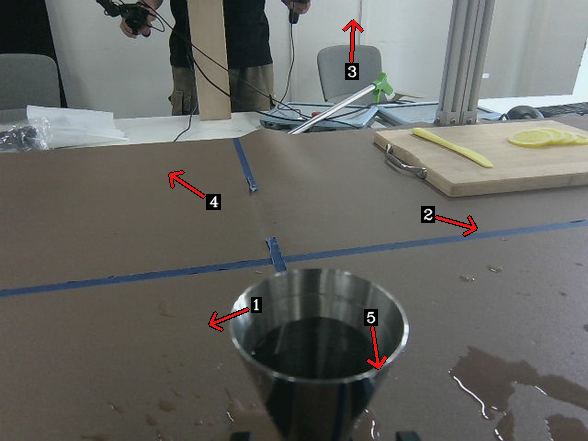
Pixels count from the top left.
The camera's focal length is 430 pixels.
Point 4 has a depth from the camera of 560 mm.
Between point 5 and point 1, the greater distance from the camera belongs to point 1.
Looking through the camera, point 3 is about 2497 mm away.
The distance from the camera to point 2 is 413 mm.
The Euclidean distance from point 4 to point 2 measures 374 mm.
